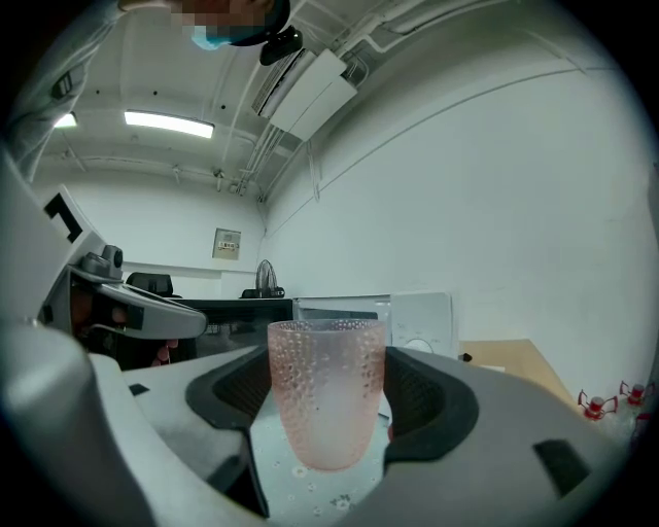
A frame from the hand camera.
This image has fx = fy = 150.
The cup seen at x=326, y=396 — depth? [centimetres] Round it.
Looks like 6 cm.
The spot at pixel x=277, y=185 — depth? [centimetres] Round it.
Looks like 255 cm.
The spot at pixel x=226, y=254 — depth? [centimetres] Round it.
Looks like 240 cm.
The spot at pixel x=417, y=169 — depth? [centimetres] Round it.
Looks like 82 cm.
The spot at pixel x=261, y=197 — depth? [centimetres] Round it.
Looks like 282 cm.
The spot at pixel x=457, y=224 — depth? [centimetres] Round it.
Looks like 65 cm.
